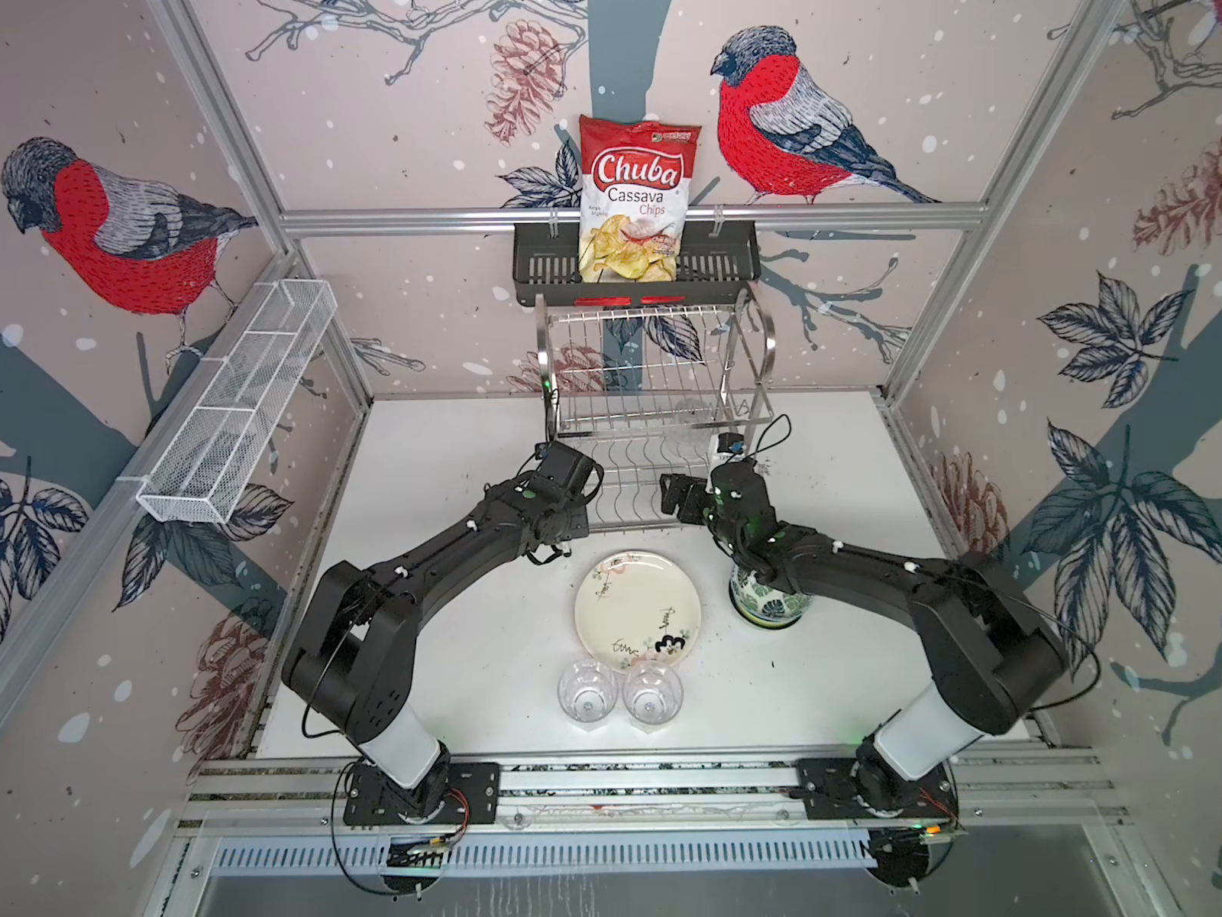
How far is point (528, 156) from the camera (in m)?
0.902
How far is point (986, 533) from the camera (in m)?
0.982
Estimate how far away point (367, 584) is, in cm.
48.1
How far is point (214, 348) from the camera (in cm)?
80.1
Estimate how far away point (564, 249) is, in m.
0.958
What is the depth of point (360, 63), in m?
0.800
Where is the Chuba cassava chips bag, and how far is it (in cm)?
(636, 179), 84.1 cm
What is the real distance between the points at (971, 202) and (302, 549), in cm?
134.6
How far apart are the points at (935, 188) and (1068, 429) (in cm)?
44.4
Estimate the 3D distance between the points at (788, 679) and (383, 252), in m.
0.998
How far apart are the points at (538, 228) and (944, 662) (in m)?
0.824
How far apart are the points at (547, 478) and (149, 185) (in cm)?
63.4
